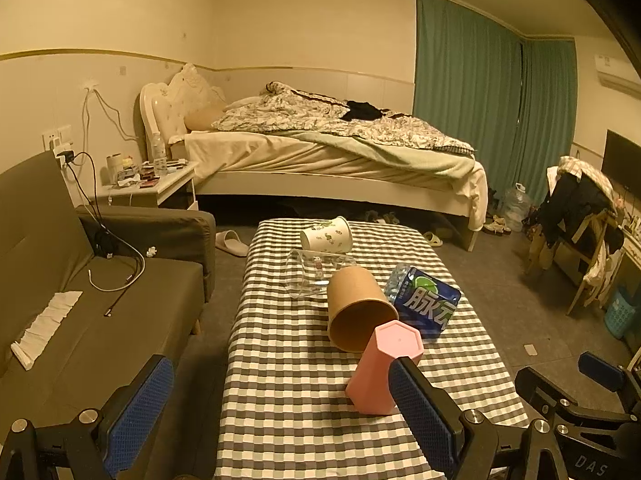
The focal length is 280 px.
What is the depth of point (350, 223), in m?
0.642
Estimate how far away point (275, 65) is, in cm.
220.6
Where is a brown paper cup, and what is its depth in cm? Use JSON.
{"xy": [354, 290], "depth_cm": 31.9}
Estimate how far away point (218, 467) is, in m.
0.222
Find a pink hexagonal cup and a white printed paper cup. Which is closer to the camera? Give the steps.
Pink hexagonal cup: at (394, 339), depth ≈ 23.9 cm
White printed paper cup: at (329, 235), depth ≈ 48.3 cm
Depths: 23.9 < 48.3
Closer: pink hexagonal cup
